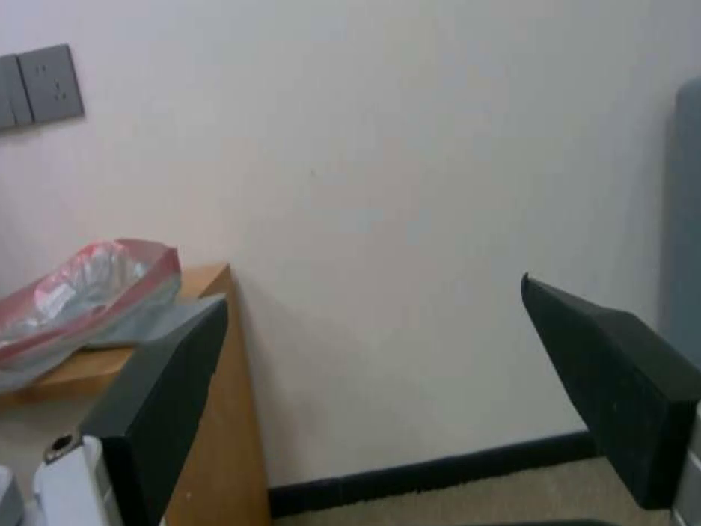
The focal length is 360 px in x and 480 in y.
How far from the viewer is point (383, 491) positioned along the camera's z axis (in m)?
0.808

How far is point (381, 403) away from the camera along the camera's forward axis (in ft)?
2.543

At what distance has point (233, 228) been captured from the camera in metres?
0.699

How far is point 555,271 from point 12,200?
3.480 ft

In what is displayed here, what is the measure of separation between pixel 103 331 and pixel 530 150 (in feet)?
2.317

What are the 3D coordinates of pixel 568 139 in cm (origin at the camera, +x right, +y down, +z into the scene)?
(41.0, -17.4, 68.3)

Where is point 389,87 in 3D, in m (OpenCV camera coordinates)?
(0.070, -0.239, 0.660)

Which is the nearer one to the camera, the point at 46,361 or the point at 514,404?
the point at 46,361

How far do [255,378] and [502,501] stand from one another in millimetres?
554

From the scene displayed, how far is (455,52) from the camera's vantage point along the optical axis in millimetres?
652

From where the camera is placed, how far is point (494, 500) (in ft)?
2.520

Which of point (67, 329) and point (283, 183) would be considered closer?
point (67, 329)

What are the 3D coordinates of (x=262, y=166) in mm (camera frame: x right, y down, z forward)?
(-166, -136, 680)

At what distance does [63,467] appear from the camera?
65 millimetres

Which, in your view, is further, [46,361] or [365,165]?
[365,165]

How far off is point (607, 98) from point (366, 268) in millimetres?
505

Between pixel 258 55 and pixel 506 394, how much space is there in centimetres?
71.0

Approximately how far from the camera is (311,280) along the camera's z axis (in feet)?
2.367

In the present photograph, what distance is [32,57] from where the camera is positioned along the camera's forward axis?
0.635m

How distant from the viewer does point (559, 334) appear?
0.105 m

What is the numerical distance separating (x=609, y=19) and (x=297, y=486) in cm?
92.0
